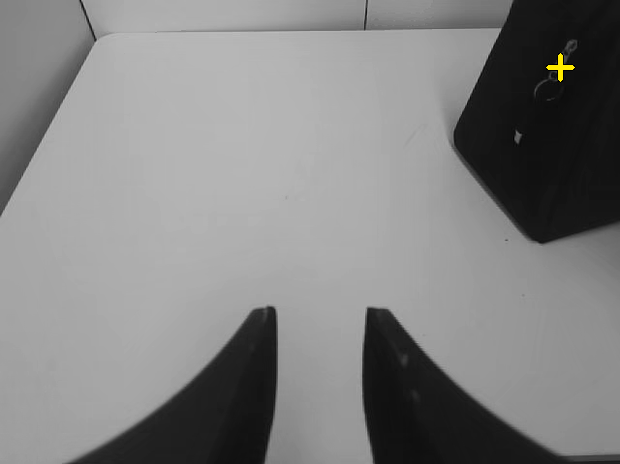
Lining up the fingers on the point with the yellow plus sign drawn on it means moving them 18.8 centimeters right and 5.0 centimeters up.
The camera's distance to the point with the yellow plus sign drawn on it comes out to 37.1 centimeters.
